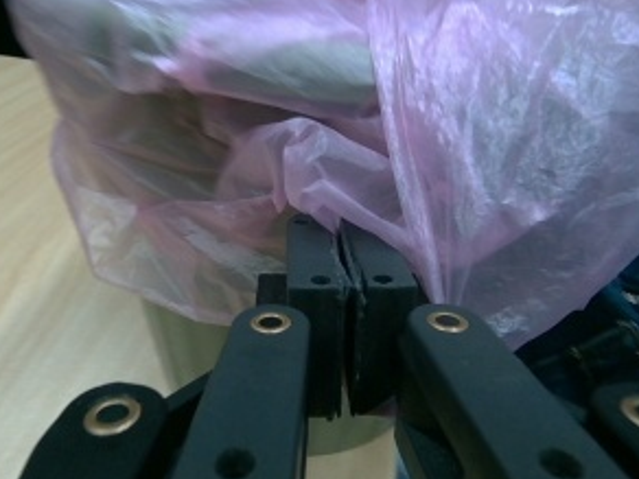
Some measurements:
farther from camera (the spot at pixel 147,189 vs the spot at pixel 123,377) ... the spot at pixel 123,377
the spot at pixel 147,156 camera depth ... 0.141 meters
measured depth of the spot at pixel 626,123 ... 0.124 meters
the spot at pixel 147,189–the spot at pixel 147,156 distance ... 0.012 meters
